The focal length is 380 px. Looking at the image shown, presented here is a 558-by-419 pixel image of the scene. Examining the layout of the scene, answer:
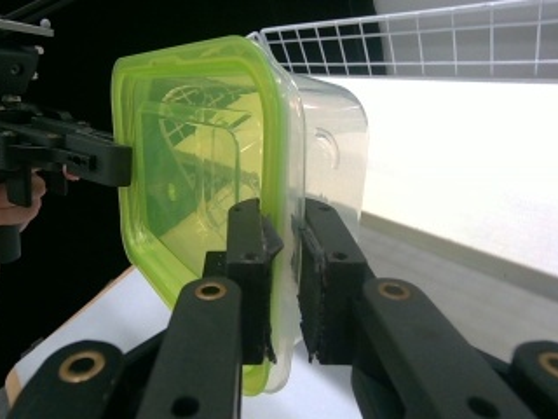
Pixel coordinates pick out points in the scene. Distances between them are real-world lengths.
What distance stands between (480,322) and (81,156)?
345 millimetres

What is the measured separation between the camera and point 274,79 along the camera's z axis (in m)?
0.096

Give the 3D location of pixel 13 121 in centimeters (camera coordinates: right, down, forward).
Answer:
(-17.0, -5.6, 22.7)

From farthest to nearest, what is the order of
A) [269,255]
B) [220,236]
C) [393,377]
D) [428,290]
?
[428,290] > [220,236] > [269,255] > [393,377]

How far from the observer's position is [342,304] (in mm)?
76

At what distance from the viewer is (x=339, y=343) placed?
78mm

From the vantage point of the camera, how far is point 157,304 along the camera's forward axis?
1.655ft

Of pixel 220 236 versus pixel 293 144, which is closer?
pixel 293 144

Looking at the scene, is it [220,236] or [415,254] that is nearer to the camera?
[220,236]

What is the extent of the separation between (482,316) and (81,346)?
368 mm

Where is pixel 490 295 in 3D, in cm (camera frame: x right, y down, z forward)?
(19.2, 7.9, 36.1)

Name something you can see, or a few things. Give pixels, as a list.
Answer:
- container (210, 149)

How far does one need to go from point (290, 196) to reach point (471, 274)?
0.344 meters

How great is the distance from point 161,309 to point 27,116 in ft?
1.074

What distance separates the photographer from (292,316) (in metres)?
0.108

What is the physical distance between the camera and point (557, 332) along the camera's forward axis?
322 millimetres

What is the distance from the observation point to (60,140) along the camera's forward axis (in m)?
0.209

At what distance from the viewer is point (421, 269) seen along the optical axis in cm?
40.5
